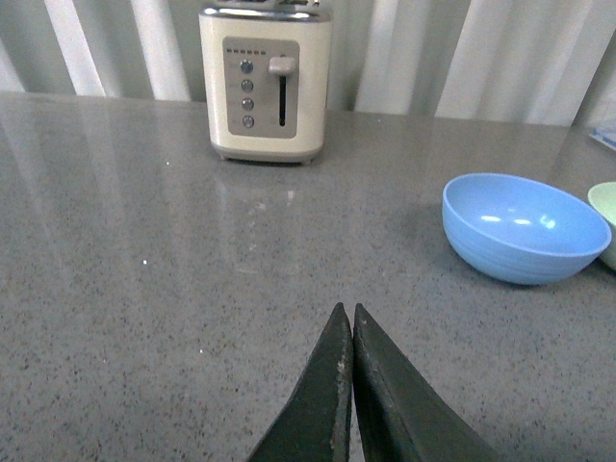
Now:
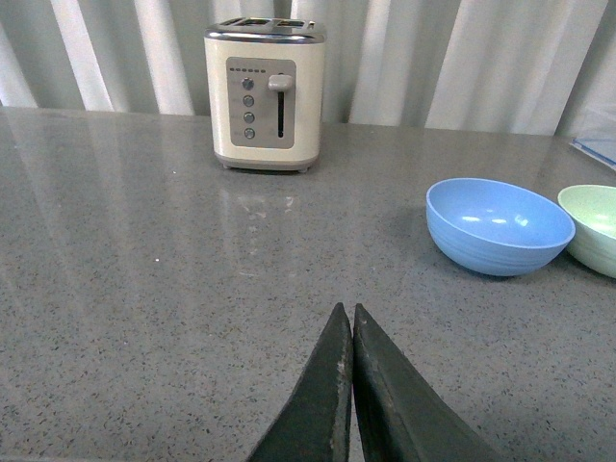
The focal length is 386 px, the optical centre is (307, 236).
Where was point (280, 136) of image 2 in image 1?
[282, 124]
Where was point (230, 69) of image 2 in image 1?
[227, 50]
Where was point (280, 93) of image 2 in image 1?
[282, 78]
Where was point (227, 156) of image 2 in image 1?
[224, 146]
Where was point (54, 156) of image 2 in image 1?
[39, 144]
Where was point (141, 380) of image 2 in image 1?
[121, 407]
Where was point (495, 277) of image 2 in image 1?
[517, 285]
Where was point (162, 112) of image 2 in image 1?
[156, 97]
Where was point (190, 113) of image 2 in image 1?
[186, 98]
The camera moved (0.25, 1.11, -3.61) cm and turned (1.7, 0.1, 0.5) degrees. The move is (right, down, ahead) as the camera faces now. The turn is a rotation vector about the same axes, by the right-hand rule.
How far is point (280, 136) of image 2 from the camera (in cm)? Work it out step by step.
In image 1: (282, 124)
Lens distortion: small
Without the rotation = (282, 124) rotated by (-1.7, -0.1, -0.5) degrees = (281, 137)
Shift in x = 281 - 280 = 1 px, too small to triangulate
Estimated depth ~ 51.1 cm
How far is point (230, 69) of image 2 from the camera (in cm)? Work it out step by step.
In image 1: (227, 50)
Lens distortion: small
Without the rotation = (227, 50) rotated by (-1.7, -0.1, -0.5) degrees = (226, 65)
Shift in x = 226 - 230 = -4 px, too small to triangulate
Estimated depth ~ 46.6 cm
